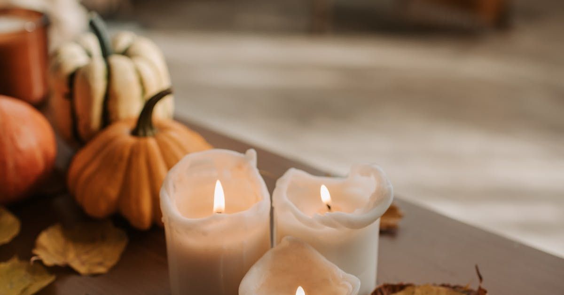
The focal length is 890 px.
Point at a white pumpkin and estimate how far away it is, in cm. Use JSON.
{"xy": [105, 81], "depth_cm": 75.8}
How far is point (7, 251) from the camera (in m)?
0.66
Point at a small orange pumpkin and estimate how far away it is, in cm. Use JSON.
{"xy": [130, 166], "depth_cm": 68.0}
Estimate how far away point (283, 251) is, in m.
0.56
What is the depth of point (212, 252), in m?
0.56
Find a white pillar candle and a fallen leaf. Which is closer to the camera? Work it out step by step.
White pillar candle: at (335, 217), depth ≈ 54.4 cm
Fallen leaf: at (429, 288), depth ≈ 60.1 cm
Comparison: 54.4 < 60.1
Answer: white pillar candle
